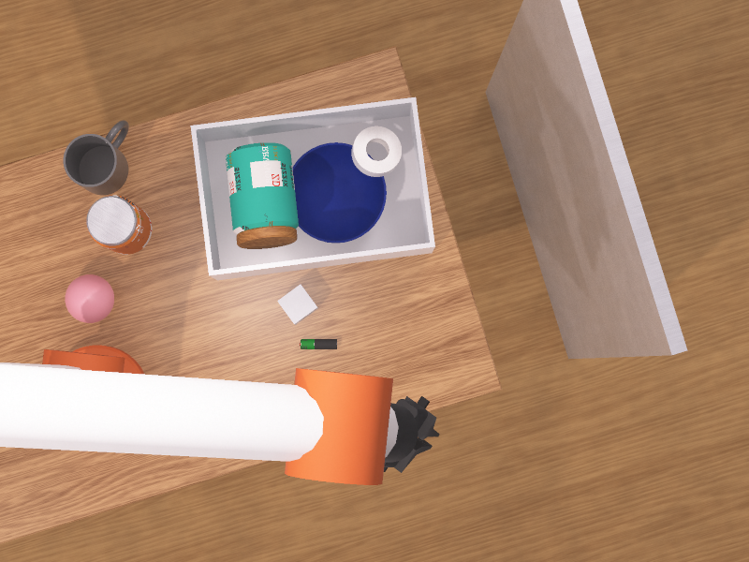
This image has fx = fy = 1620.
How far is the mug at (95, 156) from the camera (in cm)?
218.7
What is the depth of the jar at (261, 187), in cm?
215.0
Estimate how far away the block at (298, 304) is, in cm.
223.4
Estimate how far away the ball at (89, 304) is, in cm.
219.4
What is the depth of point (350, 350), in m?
2.25
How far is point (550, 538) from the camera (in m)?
3.00
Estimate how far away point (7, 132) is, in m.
3.04
